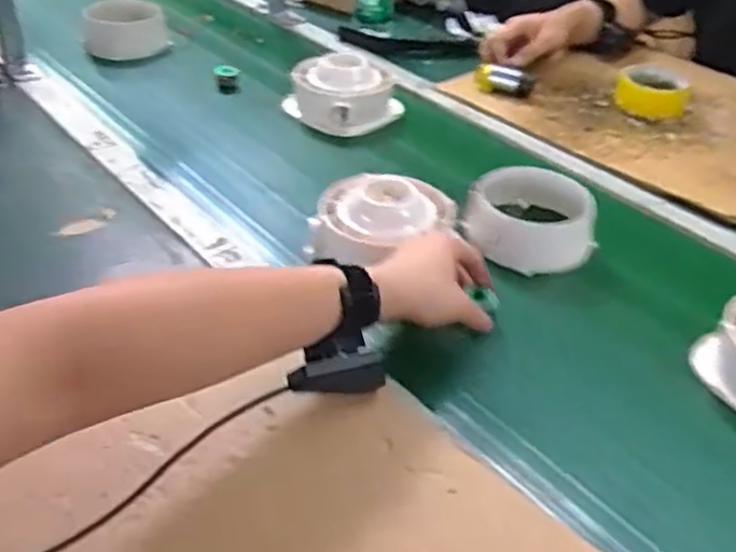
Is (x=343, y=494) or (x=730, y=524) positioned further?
(x=730, y=524)

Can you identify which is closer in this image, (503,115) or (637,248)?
(637,248)

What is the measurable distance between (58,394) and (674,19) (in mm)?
1166

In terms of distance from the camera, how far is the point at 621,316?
709 mm

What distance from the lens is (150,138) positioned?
0.921 meters

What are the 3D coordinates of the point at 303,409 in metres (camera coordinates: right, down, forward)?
(-0.048, 0.098, 0.575)

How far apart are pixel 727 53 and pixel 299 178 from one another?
731 millimetres

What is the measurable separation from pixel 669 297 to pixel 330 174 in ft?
1.227

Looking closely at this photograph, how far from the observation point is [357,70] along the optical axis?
96.1cm

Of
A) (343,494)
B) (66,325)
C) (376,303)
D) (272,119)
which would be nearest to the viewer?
(66,325)

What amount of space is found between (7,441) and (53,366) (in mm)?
47

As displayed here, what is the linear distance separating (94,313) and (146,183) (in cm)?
43.1

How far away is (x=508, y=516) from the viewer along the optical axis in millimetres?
515

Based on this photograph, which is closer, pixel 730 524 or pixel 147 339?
pixel 147 339

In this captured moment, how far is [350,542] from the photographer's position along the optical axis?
1.636 feet

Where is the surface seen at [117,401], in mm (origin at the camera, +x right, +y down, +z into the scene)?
(-144, 72, 450)

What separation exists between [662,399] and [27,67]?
2.784 ft

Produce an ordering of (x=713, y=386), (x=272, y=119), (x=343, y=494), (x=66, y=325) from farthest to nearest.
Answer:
(x=272, y=119)
(x=713, y=386)
(x=343, y=494)
(x=66, y=325)

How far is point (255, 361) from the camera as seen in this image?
0.521 metres

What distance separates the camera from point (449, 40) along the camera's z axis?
117.6 cm

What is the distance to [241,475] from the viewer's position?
1.748 ft

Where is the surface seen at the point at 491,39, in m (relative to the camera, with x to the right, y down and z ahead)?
(0.180, -0.344, 1.127)

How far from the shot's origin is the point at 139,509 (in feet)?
1.658
